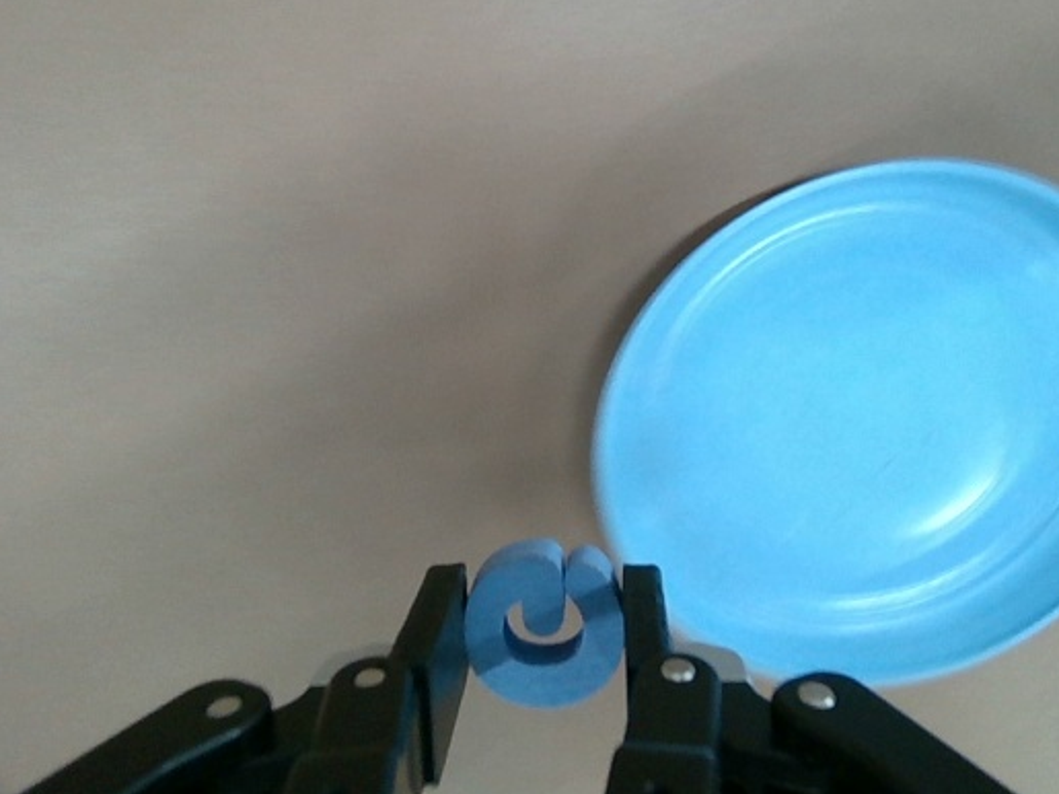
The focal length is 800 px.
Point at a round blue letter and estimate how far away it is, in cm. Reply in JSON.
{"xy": [541, 632], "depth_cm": 14.5}
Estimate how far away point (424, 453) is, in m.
0.293
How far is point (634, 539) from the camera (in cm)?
28.2
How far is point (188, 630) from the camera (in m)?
0.316
